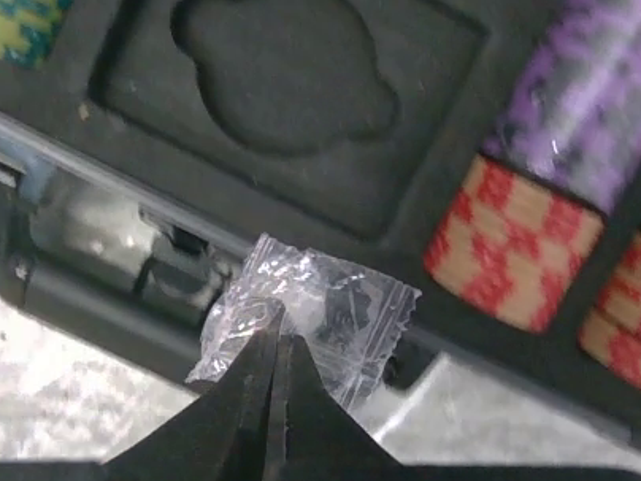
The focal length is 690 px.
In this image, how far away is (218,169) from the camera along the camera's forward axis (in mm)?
188

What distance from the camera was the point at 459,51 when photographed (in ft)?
0.64

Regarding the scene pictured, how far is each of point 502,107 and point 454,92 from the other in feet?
0.04

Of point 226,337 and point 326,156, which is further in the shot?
point 326,156

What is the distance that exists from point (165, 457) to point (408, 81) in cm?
14.6

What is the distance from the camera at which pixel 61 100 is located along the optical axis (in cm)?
18.3

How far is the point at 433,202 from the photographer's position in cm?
19.2

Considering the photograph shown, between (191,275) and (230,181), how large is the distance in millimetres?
44

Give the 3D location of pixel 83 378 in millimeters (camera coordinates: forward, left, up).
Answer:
(250, 88, -51)

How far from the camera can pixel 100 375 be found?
0.25 metres

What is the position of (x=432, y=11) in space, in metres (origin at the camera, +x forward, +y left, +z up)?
(0.193, -0.031, 0.063)

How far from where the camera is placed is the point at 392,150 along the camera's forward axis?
0.20 m

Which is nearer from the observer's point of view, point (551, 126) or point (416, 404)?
point (551, 126)

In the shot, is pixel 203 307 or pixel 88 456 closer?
pixel 203 307

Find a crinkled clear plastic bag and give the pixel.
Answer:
(332, 311)

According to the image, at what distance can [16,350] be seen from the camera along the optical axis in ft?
0.81

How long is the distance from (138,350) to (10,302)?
0.149 feet

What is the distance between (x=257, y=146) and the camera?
20.1 cm
